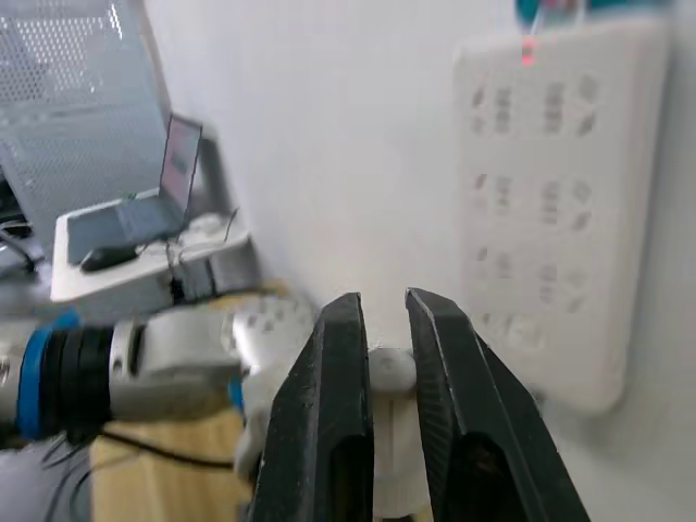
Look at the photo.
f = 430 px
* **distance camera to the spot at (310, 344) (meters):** 0.079
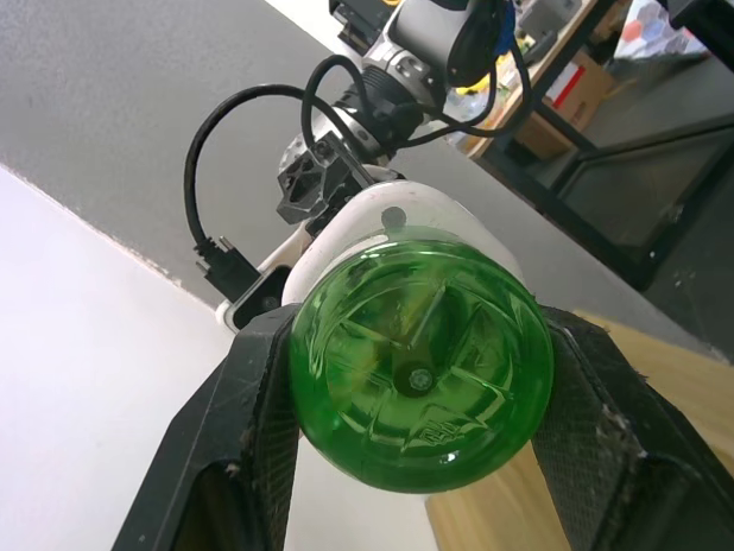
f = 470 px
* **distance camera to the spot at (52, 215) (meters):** 0.598
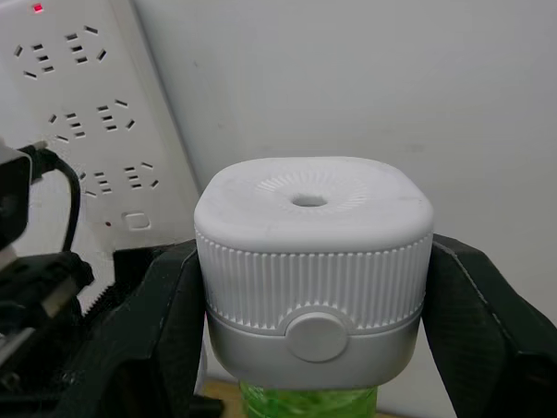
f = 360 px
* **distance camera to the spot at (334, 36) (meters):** 0.197
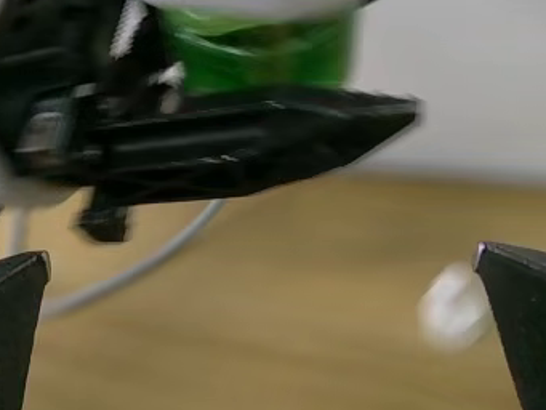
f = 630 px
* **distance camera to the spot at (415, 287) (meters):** 0.322
